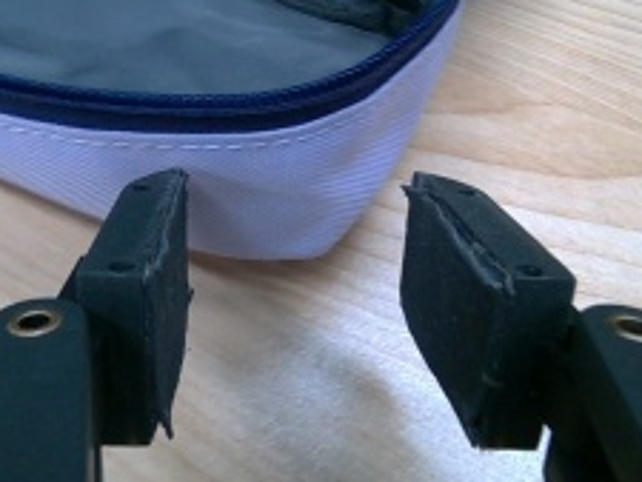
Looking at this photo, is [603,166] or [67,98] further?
[603,166]

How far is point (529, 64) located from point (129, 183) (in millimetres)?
128

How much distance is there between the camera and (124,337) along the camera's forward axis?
7.1 centimetres

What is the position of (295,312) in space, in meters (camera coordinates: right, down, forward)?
(-0.006, 0.015, 0.131)

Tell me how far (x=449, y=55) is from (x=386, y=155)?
0.073 meters

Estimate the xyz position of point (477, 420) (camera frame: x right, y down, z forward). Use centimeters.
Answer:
(1.9, 2.2, 8.2)

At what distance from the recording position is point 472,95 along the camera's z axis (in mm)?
168

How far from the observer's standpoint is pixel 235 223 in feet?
0.345

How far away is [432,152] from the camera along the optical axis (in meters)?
0.156

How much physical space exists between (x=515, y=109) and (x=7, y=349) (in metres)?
0.140

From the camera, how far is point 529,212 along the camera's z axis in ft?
0.488

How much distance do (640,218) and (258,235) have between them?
9.1 centimetres

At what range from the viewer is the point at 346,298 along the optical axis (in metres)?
0.134

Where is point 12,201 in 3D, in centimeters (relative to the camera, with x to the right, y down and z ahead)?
(-7.4, -0.9, 14.0)

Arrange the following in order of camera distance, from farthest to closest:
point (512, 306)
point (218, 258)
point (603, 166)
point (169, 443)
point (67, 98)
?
1. point (603, 166)
2. point (218, 258)
3. point (169, 443)
4. point (67, 98)
5. point (512, 306)

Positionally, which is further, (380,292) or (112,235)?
(380,292)

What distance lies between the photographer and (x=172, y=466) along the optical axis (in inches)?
4.46

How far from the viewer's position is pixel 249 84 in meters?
0.159

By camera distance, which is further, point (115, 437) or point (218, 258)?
point (218, 258)

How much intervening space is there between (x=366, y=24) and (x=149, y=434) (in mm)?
132

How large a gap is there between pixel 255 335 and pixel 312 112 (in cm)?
5.0

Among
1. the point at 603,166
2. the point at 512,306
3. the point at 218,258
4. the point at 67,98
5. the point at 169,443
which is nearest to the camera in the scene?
the point at 512,306

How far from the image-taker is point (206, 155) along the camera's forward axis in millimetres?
92
